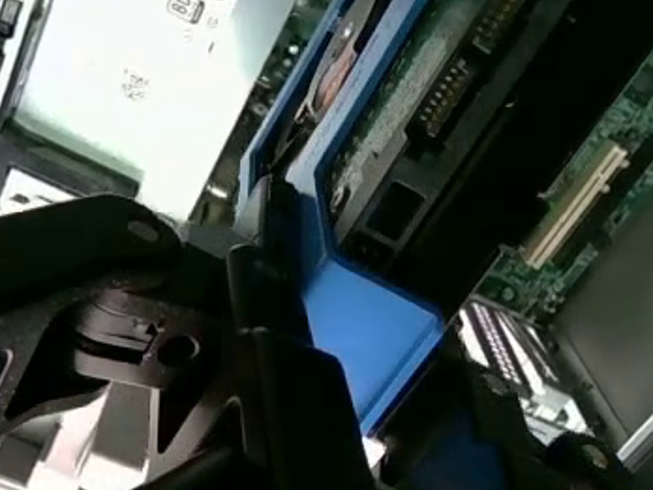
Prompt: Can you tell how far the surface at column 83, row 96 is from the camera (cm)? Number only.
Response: 28

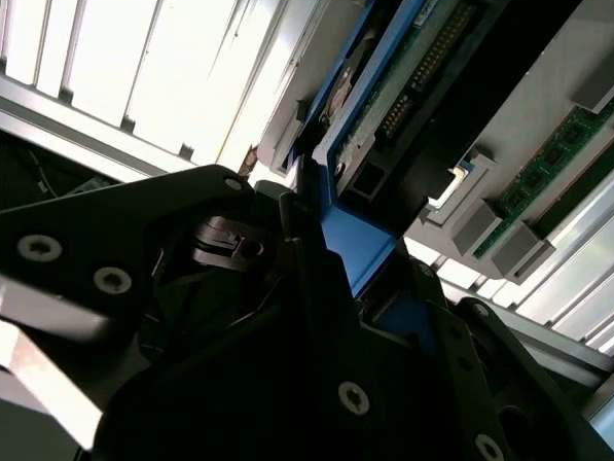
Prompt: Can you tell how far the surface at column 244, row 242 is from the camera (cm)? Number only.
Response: 11

